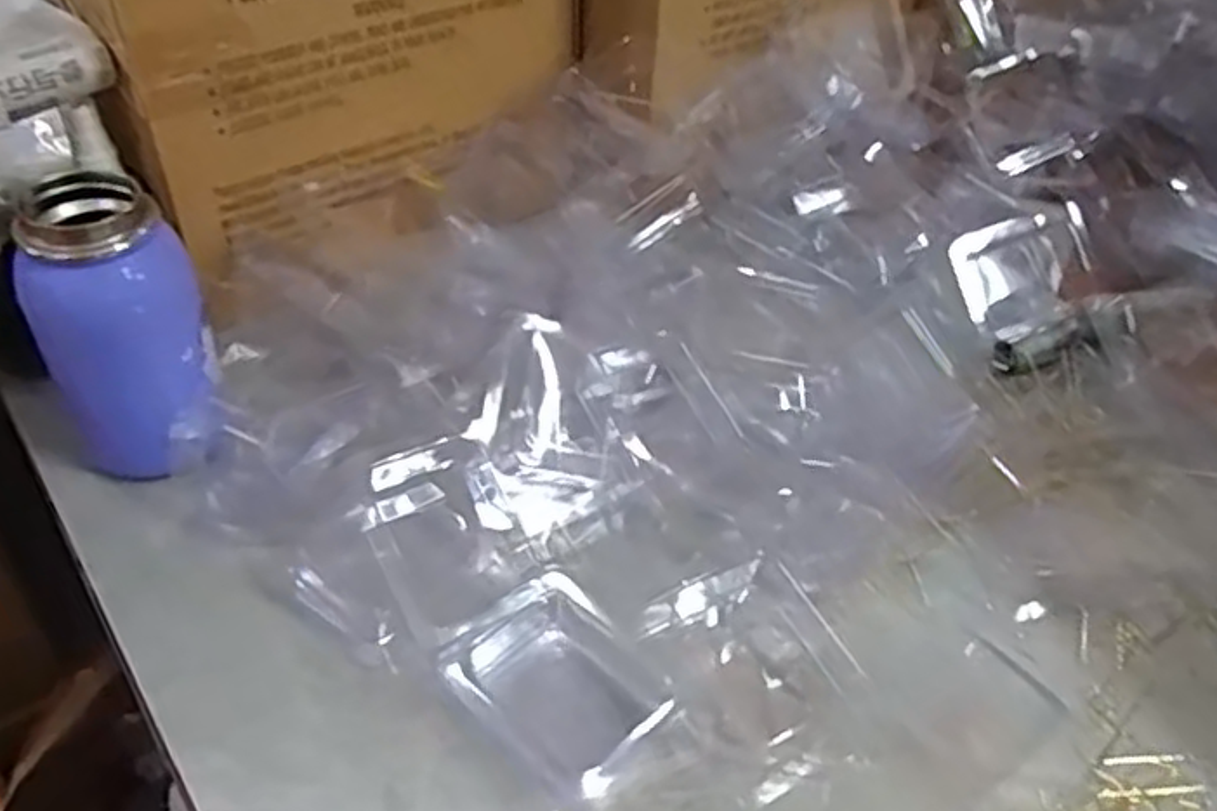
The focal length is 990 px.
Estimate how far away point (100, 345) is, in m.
0.441
